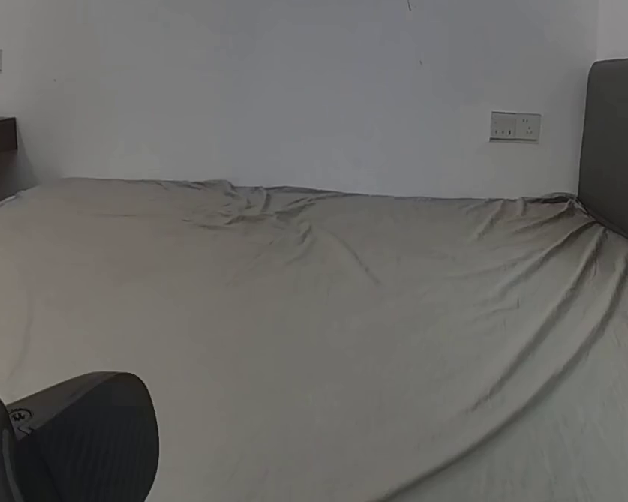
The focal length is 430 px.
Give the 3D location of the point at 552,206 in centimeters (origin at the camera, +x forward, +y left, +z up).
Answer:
(121.5, -76.0, 12.2)

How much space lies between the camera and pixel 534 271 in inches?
32.45

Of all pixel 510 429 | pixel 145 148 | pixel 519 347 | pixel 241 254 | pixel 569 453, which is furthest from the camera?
pixel 145 148

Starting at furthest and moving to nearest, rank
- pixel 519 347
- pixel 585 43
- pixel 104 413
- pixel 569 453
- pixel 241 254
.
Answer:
pixel 585 43 → pixel 241 254 → pixel 519 347 → pixel 569 453 → pixel 104 413

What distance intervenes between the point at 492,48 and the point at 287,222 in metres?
0.853

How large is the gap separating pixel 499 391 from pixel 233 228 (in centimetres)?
78.4

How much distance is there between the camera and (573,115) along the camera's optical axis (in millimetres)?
1202

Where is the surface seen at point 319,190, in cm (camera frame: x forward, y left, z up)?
(143.4, -1.6, 20.4)

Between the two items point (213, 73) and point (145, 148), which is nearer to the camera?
point (213, 73)

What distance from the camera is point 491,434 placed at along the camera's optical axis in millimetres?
447

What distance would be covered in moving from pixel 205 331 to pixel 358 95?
944 millimetres

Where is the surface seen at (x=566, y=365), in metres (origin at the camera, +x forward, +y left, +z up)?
(0.533, -0.350, -0.182)

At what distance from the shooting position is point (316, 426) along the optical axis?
488mm

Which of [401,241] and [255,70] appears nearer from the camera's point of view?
[401,241]

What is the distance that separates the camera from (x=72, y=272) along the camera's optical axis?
832 mm

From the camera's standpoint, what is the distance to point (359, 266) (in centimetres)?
89.2

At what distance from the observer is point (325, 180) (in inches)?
56.39

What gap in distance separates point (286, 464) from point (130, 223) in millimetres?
887

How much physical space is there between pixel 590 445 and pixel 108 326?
27.76 inches

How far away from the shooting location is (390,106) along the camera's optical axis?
1303 mm

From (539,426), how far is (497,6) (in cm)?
124.7

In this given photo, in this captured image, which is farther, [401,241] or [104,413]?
[401,241]

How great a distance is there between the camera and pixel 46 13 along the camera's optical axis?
1.362 metres
